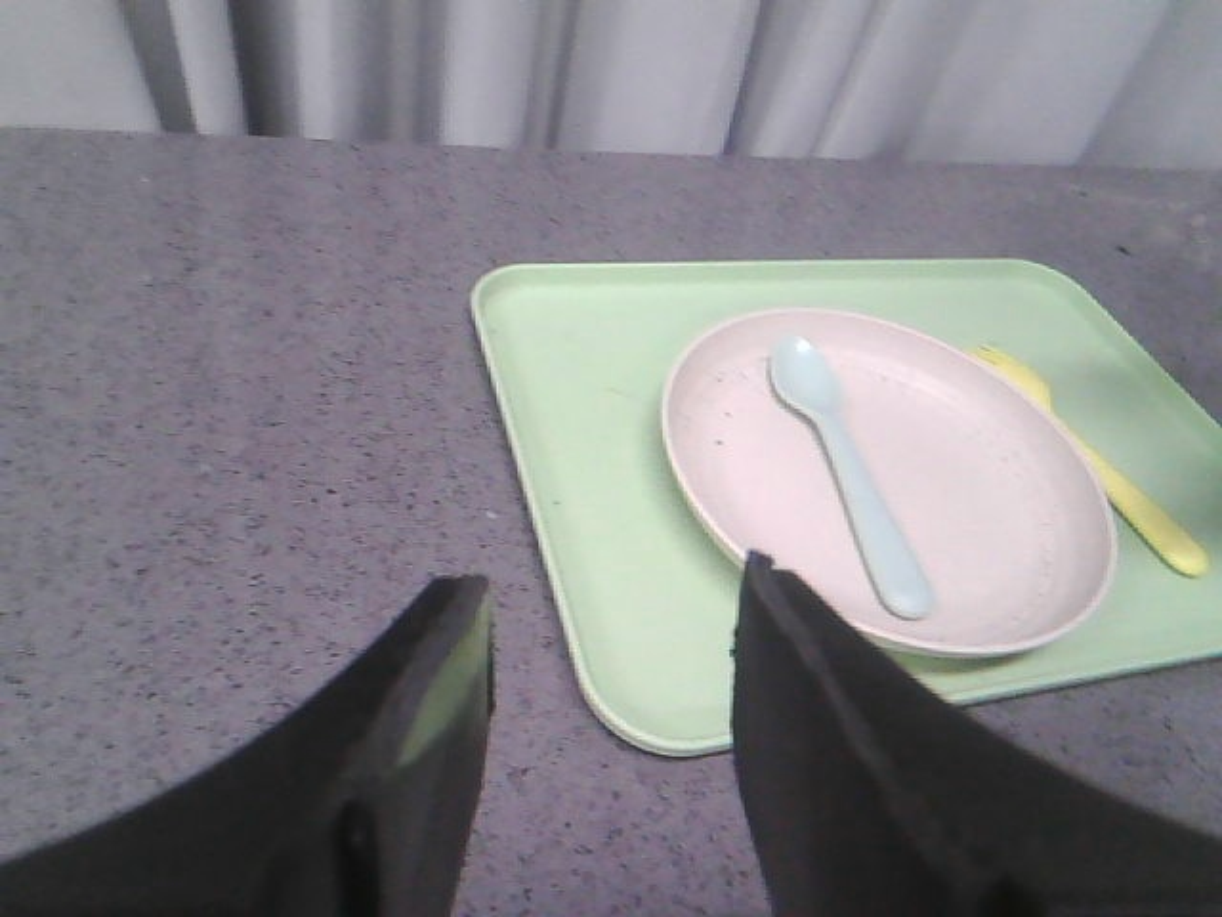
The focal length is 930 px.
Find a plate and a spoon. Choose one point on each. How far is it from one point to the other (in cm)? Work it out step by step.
Plate: at (999, 505), depth: about 42.7 cm
Spoon: at (804, 383), depth: about 45.5 cm
Offset in the image plane: about 10.0 cm
Depth offset = 45.5 - 42.7 = 2.8 cm
Total distance = sqrt(offset in the image plane^2 + depth offset^2) = sqrt(10.0^2 + 2.8^2) = 10.4 cm
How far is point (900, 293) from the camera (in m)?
0.555
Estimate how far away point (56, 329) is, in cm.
40.9
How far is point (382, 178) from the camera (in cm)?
54.5
